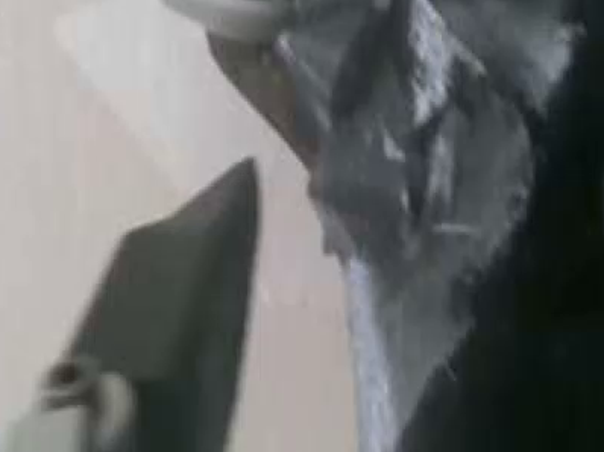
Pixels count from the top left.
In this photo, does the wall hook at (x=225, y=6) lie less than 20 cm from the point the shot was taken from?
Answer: yes
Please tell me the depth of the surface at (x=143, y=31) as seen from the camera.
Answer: 20 cm
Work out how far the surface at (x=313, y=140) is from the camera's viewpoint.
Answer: 13 cm
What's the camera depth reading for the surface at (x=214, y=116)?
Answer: 20 cm
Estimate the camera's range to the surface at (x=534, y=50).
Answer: 11 cm
